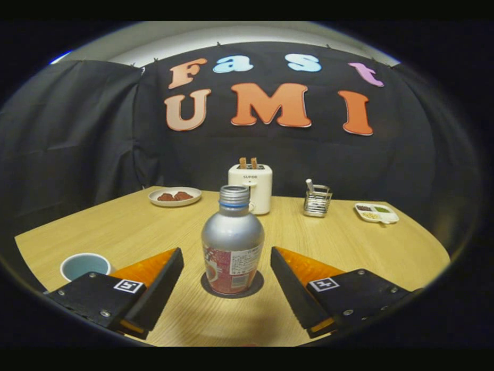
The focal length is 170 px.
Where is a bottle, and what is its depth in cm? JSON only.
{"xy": [232, 241], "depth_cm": 16.9}
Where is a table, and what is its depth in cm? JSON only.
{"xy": [356, 247], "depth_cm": 28.4}
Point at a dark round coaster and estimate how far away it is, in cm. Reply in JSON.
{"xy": [205, 284], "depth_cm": 23.8}
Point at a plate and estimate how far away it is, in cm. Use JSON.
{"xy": [175, 196], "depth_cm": 68.9}
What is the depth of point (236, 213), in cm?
17.6
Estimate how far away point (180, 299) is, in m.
0.20
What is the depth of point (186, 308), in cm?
17.7
